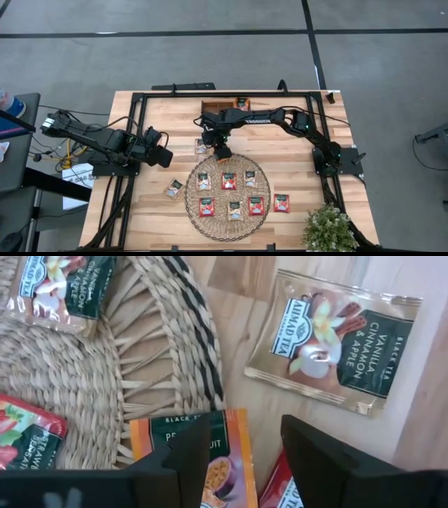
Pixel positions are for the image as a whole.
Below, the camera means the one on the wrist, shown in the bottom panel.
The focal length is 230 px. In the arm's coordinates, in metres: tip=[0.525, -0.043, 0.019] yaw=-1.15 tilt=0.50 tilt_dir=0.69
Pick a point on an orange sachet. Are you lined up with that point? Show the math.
Orange sachet: pixel (224, 455)
Spot straight below the gripper: (248, 419)
Gap right in the picture ≈ -0.013 m
Gap up in the picture ≈ -0.020 m
Picture right, in the arm's axes = (cos(yaw), sin(yaw)) = (cos(-1.15), sin(-1.15)) = (0.408, -0.913)
Picture up, in the arm's axes = (-sin(yaw), cos(yaw)) = (0.913, 0.408)
Move = gap right × picture right + gap up × picture up = -0.013 × (0.408, -0.913) + (-0.020) × (0.913, 0.408) = (-0.024, 0.004) m
Goal = tip + move = (0.525, -0.043) + (-0.024, 0.004) = (0.501, -0.039) m
Distance to move = √((-0.024)² + 0.004²) = 0.024 m
Lined up (within 0.02 m)? 0.024 ≥ 0.02, so no
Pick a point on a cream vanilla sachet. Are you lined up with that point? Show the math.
Cream vanilla sachet: pixel (335, 343)
Spot straight below the gripper: (248, 419)
Gap right in the picture ≈ 0.049 m
Gap up in the picture ≈ 0.043 m
Picture right, in the arm's axes = (cos(yaw), sin(yaw)) = (cos(-1.15), sin(-1.15)) = (0.408, -0.913)
Picture up, in the arm's axes = (-sin(yaw), cos(yaw)) = (0.913, 0.408)
Move = gap right × picture right + gap up × picture up = 0.049 × (0.408, -0.913) + 0.043 × (0.913, 0.408) = (0.059, -0.027) m
Goal = tip + move = (0.525, -0.043) + (0.059, -0.027) = (0.584, -0.070) m
Distance to move = √(0.059² + (-0.027)²) = 0.065 m
Lined up (within 0.02 m)? 0.065 ≥ 0.02, so no
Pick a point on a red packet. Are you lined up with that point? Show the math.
Red packet: pixel (277, 487)
Spot straight below the gripper: (248, 419)
Gap right in the picture ≈ 0.017 m
Gap up in the picture ≈ -0.038 m
Picture right, in the arm's axes = (cos(yaw), sin(yaw)) = (cos(-1.15), sin(-1.15)) = (0.408, -0.913)
Picture up, in the arm's axes = (-sin(yaw), cos(yaw)) = (0.913, 0.408)
Move = gap right × picture right + gap up × picture up = 0.017 × (0.408, -0.913) + (-0.038) × (0.913, 0.408) = (-0.028, -0.031) m
Goal = tip + move = (0.525, -0.043) + (-0.028, -0.031) = (0.497, -0.074) m
Distance to move = √((-0.028)² + (-0.031)²) = 0.042 m
Lined up (within 0.02 m)? 0.042 ≥ 0.02, so no
